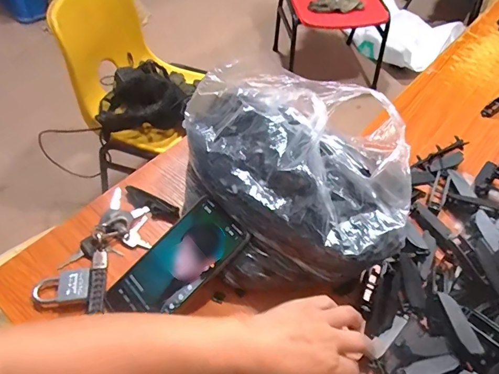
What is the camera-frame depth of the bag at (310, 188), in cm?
50.5
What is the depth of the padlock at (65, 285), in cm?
45.1
